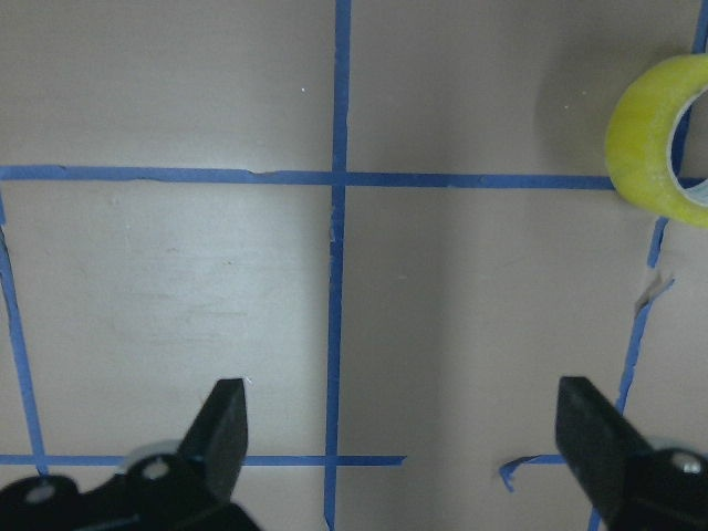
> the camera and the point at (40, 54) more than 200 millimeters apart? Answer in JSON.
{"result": true}
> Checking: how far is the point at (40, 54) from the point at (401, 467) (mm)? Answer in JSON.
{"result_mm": 404}
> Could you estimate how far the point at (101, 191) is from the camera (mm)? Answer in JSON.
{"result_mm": 357}
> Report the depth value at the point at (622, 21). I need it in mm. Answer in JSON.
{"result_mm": 338}
